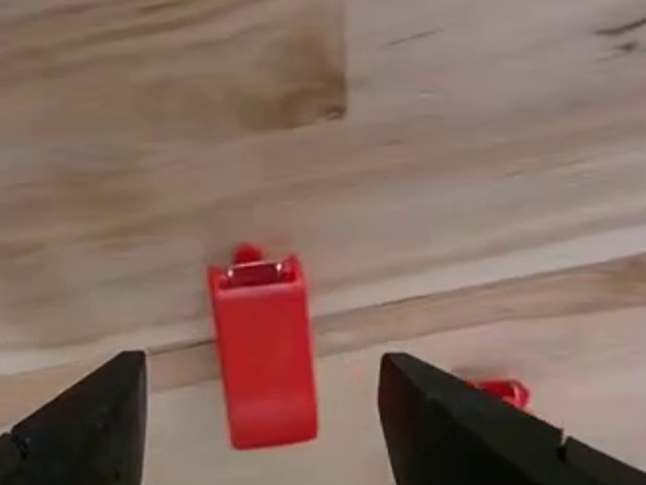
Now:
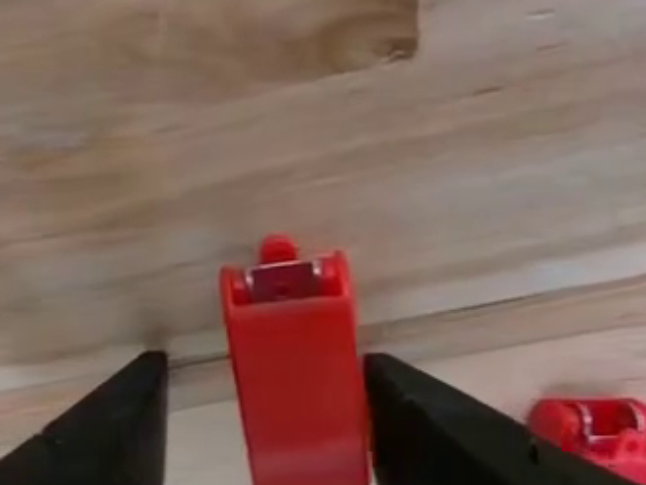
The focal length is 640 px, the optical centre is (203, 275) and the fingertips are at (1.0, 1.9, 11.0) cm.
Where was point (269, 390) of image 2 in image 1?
[245, 353]
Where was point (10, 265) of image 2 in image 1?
[49, 263]
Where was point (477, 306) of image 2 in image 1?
[393, 302]
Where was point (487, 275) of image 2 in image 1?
[399, 277]
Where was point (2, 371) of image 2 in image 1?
[29, 354]
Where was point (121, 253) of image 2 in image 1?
[134, 255]
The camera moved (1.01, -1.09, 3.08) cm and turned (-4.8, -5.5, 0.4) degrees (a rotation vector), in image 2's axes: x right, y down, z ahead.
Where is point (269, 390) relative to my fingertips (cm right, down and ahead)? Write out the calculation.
In image 1: (245, 353)
Lens distortion: small
Corrected for the turn = (245, 353) rotated by (4.8, 5.5, -0.4) degrees = (307, 299)
Parallax in y = 299 - 390 = -91 px
Pixels from centre = 299 - 275 = 24 px
Depth = (focal length * move down - pixels from centre * move ahead) / parallax = (640 * (-1.09) - 24 * 3.08) / (-91) = (-697.6 - 73.92) / (-91) = -771.52 / (-91) = 8.5 cm
Right of the camera = (x - centre x) * depth / focal length = (269 - 203) * 8.5 / 640 = 0.9 cm
Down from the camera = (y - centre y) * depth / focal length = (390 - 275) * 8.5 / 640 = 1.5 cm
Offset = (right, down, depth) - fingertips = (0.9, 1.5, 8.5) - (1.0, 1.9, 11.0) = (-0.1, -0.4, -2.5) cm
Between the fingers? maybe
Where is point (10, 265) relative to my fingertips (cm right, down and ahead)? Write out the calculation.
In image 1: (49, 263)
Lens distortion: small
Corrected for the turn = (49, 263) rotated by (4.8, 5.5, -0.4) degrees = (112, 211)
Parallax in x = 112 - 10 = 102 px
Pixels from centre = 112 - 203 = -91 px
Depth = (focal length * move right - pixels from centre * move ahead) / parallax = (640 * 1.01 - (-91) * 3.08) / 102 = (646.4 - (-280.28)) / 102 = 926.68 / 102 = 9.1 cm
Right of the camera = (x - centre x) * depth / focal length = (10 - 203) * 9.1 / 640 = -2.7 cm
Down from the camera = (y - centre y) * depth / focal length = (265 - 275) * 9.1 / 640 = -0.1 cm
Offset = (right, down, depth) - fingertips = (-2.7, -0.1, 9.1) - (1.0, 1.9, 11.0) = (-3.7, -2.0, -1.9) cm
Between the fingers? no
